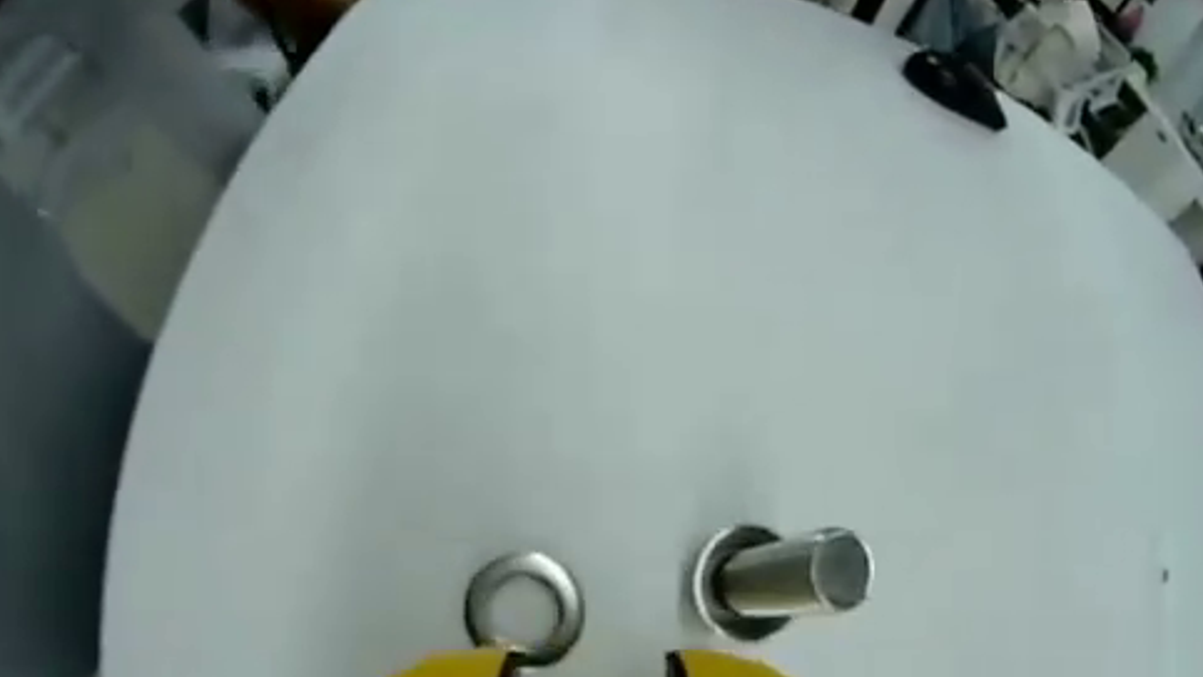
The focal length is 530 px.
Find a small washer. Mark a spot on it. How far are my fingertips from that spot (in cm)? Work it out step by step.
Where the fingertips would meet: pixel (589, 662), depth ≈ 12.5 cm
Small washer: pixel (536, 566), depth ≈ 15.5 cm
Ahead = object depth − fingertip depth = 15.5 − 12.5 = 3.0 cm
Right of the fingertips ≈ -1.5 cm
Down from the fingertips ≈ -1.8 cm
Total distance = √(ahead² + right² + down²) = √(3.0² + (-1.5)² + (-1.8)²) = 3.8 cm
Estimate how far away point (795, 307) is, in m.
0.195
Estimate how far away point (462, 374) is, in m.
0.173
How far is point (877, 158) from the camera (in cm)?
23.8
